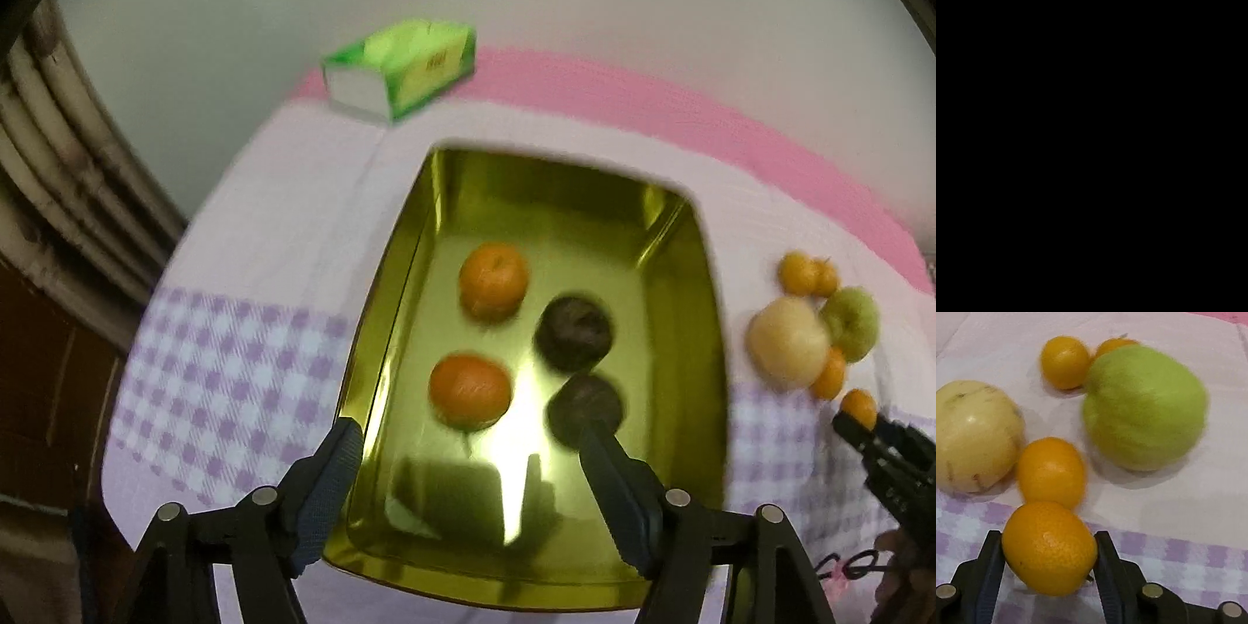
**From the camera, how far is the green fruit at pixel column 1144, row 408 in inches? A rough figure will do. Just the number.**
4

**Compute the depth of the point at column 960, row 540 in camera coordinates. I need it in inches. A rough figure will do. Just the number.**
5

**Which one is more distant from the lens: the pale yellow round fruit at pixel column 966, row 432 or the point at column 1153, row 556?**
point at column 1153, row 556

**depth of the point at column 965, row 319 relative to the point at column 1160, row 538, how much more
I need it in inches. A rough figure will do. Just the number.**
4

